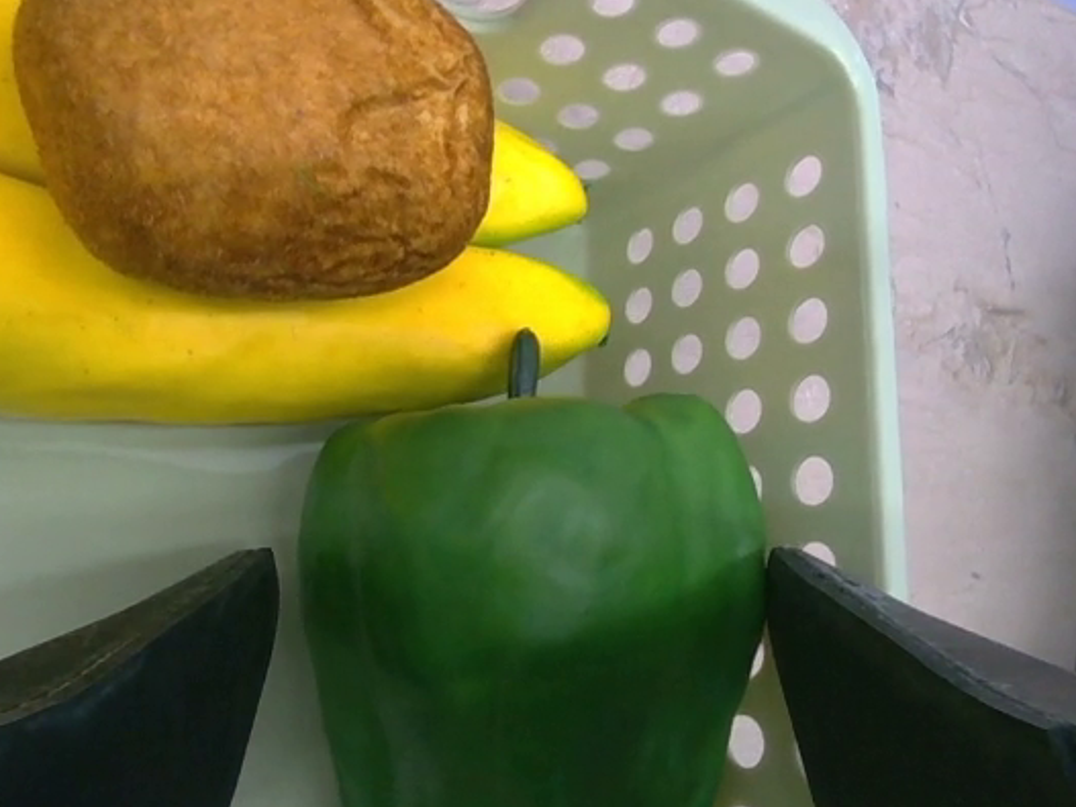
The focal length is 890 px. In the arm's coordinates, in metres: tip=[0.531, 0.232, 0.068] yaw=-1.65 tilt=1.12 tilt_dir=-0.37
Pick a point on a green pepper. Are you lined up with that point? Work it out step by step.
Green pepper: at (531, 528)
Going straight down, the gripper lands at: (517, 568)
Gap right in the image: about -0.013 m
Gap up in the image: about 0.003 m
Image right, in the arm's axes = (cos(yaw), sin(yaw)) = (cos(-1.65), sin(-1.65)) = (-0.079, -0.997)
Image up, in the arm's axes = (-sin(yaw), cos(yaw)) = (0.997, -0.079)
Move = gap right * image right + gap up * image up = -0.013 * (-0.079, -0.997) + 0.003 * (0.997, -0.079) = (0.004, 0.013) m
Target = tip + move = (0.531, 0.232) + (0.004, 0.013) = (0.535, 0.245) m
Length of the move = sqrt(0.004^2 + 0.013^2) = 0.014 m
Lined up (within 0.02 m)? 0.014 < 0.02, so yes
